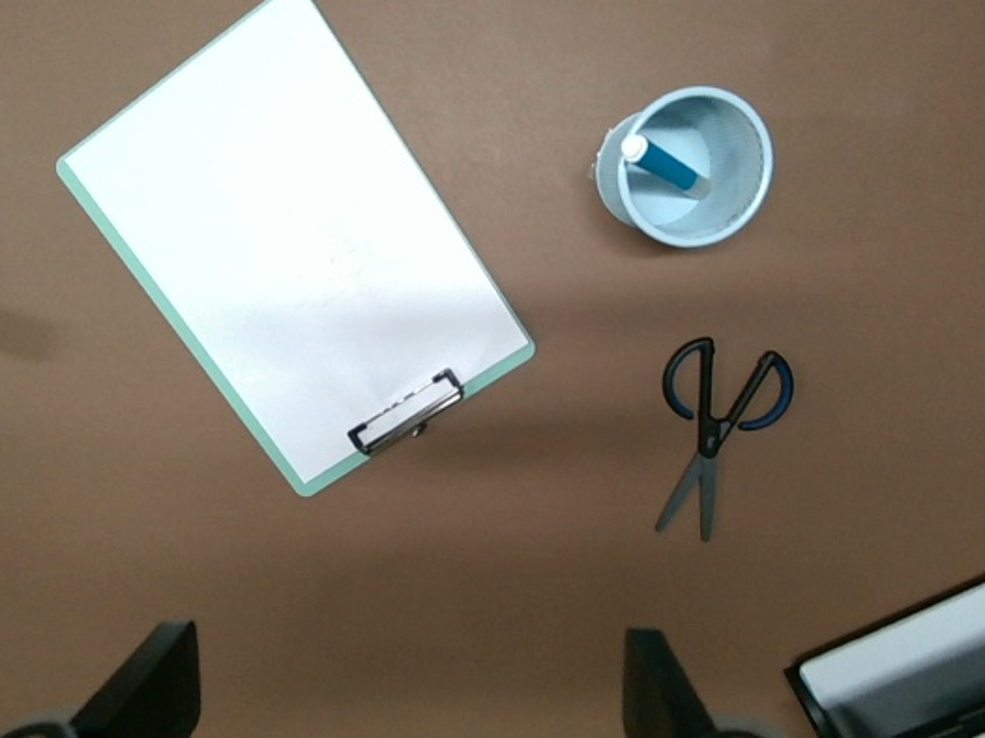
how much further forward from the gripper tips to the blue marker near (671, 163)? 300 mm
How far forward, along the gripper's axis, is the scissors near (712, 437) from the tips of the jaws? 390 mm
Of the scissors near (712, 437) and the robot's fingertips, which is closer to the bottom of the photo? the robot's fingertips
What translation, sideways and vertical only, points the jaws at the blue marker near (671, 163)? right: 140 mm and up: 160 mm
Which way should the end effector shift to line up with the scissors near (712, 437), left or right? right
